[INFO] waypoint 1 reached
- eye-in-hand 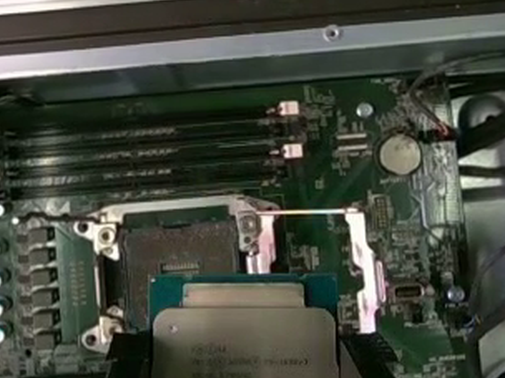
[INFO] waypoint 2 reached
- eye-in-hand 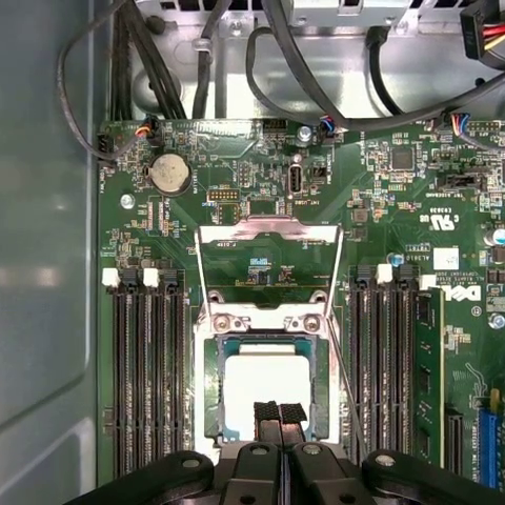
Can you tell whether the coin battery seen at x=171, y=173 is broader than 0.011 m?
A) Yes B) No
A)
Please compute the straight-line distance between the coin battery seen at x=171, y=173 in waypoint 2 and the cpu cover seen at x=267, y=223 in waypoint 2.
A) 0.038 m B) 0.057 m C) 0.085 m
B)
